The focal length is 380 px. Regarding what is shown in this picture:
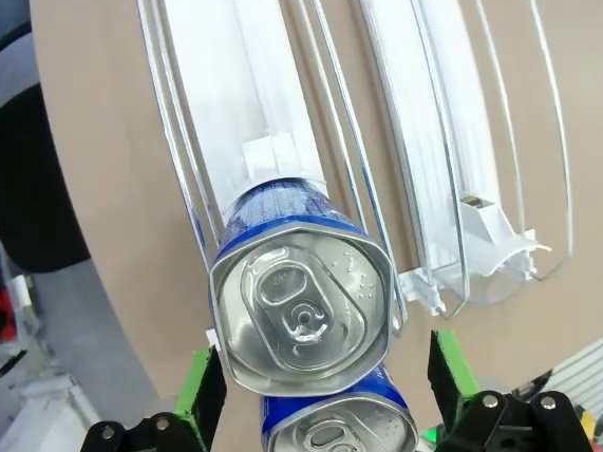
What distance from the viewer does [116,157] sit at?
21.8 cm

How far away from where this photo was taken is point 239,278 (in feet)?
0.309

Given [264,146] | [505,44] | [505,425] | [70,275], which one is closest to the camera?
[505,425]

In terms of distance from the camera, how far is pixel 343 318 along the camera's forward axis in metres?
0.100

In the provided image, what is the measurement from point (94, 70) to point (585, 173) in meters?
0.372

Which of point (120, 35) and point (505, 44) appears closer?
point (120, 35)

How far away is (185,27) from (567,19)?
28.7cm

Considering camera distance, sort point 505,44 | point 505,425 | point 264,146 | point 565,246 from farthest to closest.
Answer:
point 565,246
point 505,44
point 264,146
point 505,425

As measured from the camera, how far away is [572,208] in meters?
0.260

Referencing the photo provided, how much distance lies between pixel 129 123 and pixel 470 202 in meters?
0.219

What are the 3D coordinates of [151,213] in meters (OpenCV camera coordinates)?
(-0.094, -0.008, 0.228)

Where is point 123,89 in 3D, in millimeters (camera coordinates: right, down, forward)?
(-110, -84, 209)

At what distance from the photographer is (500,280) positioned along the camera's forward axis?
26.5cm

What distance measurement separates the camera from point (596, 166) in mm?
254

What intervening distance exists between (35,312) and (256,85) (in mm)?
1302

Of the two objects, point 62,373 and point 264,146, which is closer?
point 264,146

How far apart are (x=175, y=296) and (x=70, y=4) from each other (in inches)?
8.28

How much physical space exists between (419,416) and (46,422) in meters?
1.421

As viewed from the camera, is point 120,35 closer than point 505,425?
No

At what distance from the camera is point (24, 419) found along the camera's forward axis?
108.8cm

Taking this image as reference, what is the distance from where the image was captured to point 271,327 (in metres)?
0.098

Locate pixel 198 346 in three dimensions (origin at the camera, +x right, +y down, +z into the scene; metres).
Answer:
(-0.072, 0.083, 0.251)

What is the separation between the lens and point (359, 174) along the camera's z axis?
0.765 feet
